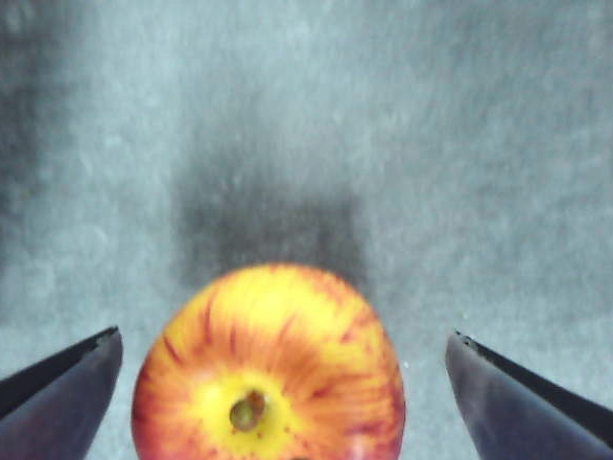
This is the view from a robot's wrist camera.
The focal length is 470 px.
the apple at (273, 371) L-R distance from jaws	left by 0.005 m
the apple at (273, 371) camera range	0.107 m
